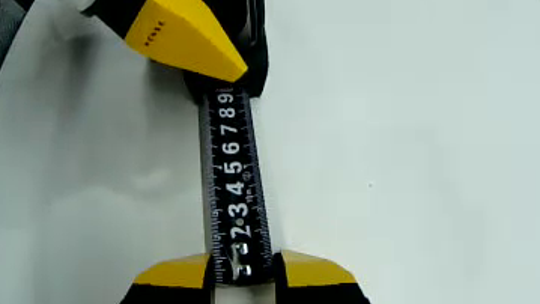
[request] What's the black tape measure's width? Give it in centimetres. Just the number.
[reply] 2.4
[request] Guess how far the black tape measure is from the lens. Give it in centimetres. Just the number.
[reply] 11.5
